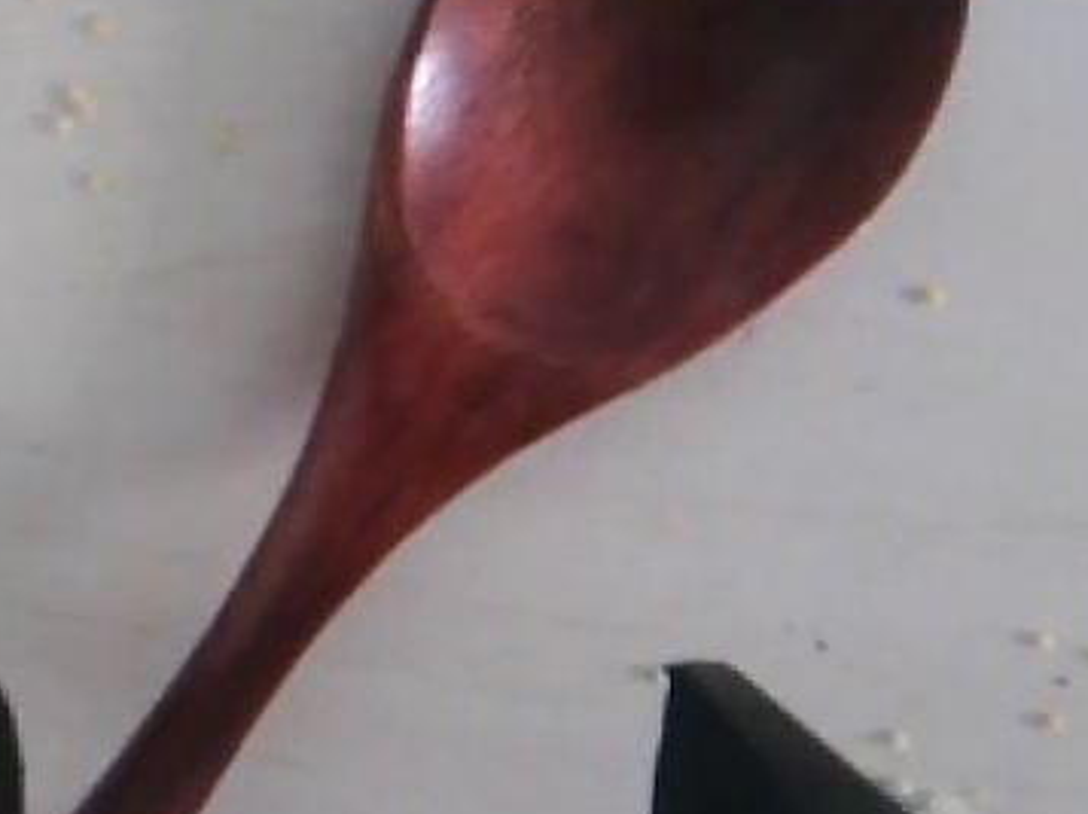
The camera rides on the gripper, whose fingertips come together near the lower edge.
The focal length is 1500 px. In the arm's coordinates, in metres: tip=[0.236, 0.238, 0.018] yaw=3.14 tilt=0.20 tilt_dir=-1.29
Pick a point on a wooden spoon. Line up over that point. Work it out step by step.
Wooden spoon: at (678, 65)
Spot straight below the gripper: (338, 670)
Gap right in the picture ≈ 0.028 m
Gap up in the picture ≈ 0.058 m
Picture right, in the arm's axes = (cos(yaw), sin(yaw)) = (cos(3.14), sin(3.14)) = (-1.000, 0.002)
Picture up, in the arm's axes = (-sin(yaw), cos(yaw)) = (-0.002, -1.000)
Move = gap right × picture right + gap up × picture up = 0.028 × (-1.000, 0.002) + 0.058 × (-0.002, -1.000) = (-0.028, -0.058) m
New position = tip + move = (0.236, 0.238) + (-0.028, -0.058) = (0.208, 0.180) m
Distance to move = √((-0.028)² + (-0.058)²) = 0.064 m
Already lined up (within 0.02 m)? 0.064 ≥ 0.02, so no
